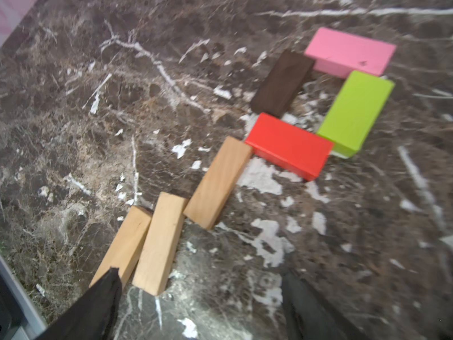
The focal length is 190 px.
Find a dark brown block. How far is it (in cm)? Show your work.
Pixel: (285, 79)
Edge pixels: (265, 112), (301, 53)
Size in pixels = √((301 - 265)² + (112 - 53)²) = 69 px
Physical size ≈ 6.1 cm
Depth = focal length × physical size / size in pixels = 190 × 6.1 / 69 = 16.8 cm
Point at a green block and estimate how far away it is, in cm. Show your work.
Pixel: (359, 103)
Edge pixels: (333, 150), (373, 76)
Size in pixels = √((373 - 333)² + (150 - 76)²) = 84 px
Physical size ≈ 6.3 cm
Depth = focal length × physical size / size in pixels = 190 × 6.3 / 84 = 14.2 cm
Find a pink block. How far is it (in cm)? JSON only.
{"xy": [342, 52], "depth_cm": 16.2}
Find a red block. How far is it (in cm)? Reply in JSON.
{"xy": [295, 149], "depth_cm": 15.0}
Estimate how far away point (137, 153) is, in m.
0.206
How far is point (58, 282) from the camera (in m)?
0.190
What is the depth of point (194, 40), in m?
0.228
